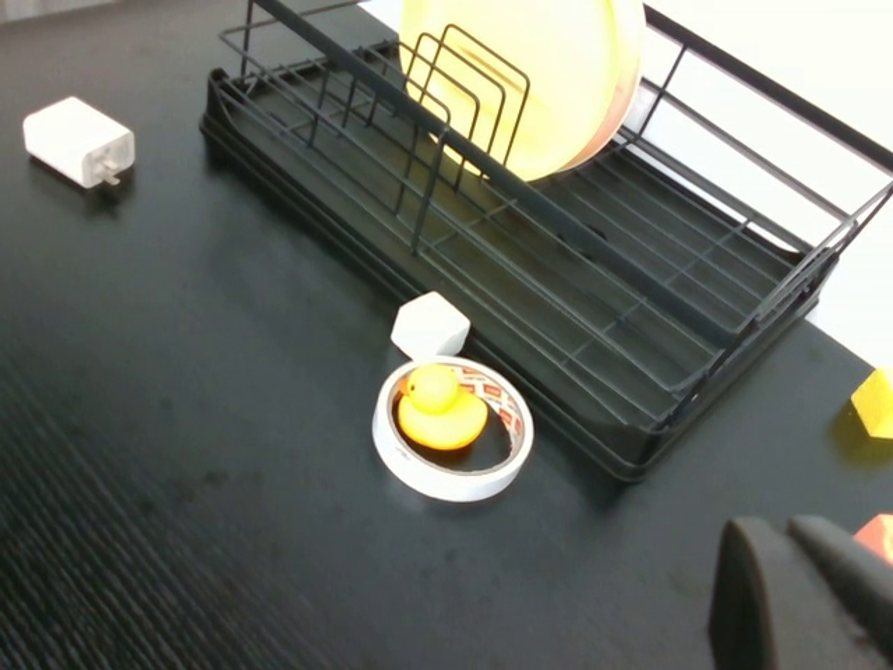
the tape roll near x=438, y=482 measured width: 89mm.
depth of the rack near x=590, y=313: 583mm.
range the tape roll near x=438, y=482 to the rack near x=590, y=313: 193mm.
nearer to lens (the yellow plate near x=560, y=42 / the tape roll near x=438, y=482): The tape roll.
